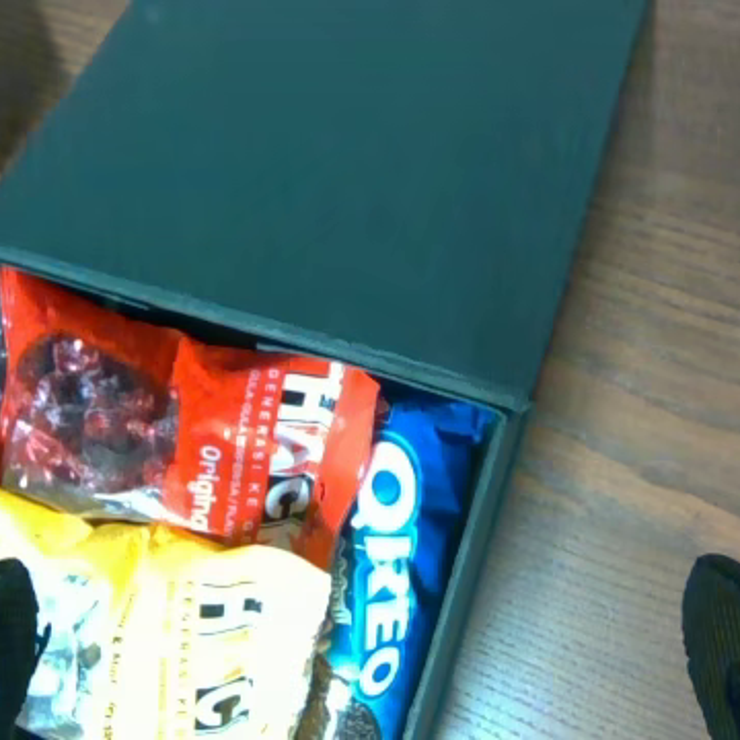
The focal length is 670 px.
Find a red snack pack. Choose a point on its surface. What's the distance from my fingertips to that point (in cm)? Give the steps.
Where the fingertips would meet: at (348, 611), depth ≈ 9.5 cm
Red snack pack: at (157, 428), depth ≈ 24.2 cm
Ahead = object depth - fingertip depth = 24.2 - 9.5 = 14.7 cm
Right of the fingertips ≈ -7.0 cm
Down from the fingertips ≈ -1.2 cm
Straight-line distance = √(ahead² + right² + down²) = √(14.7² + (-7.0)² + (-1.2)²) = 16.3 cm
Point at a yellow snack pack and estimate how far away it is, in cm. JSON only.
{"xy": [183, 617], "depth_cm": 21.4}
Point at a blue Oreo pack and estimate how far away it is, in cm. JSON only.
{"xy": [403, 527], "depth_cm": 22.2}
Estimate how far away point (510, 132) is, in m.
0.213
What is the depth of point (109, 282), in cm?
20.9
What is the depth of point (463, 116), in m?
0.219
